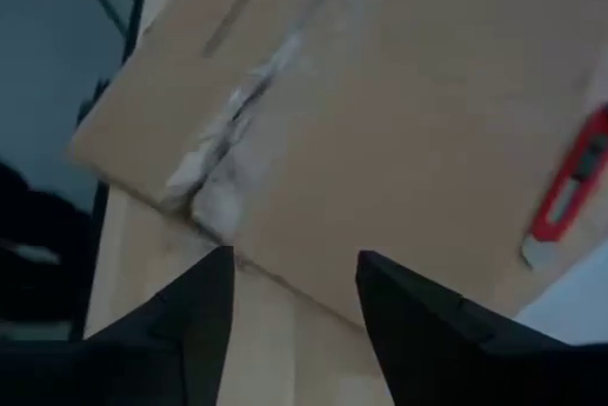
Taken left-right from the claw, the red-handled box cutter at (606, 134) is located 30.4 cm right.
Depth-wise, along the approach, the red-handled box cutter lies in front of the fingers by 25.1 cm.
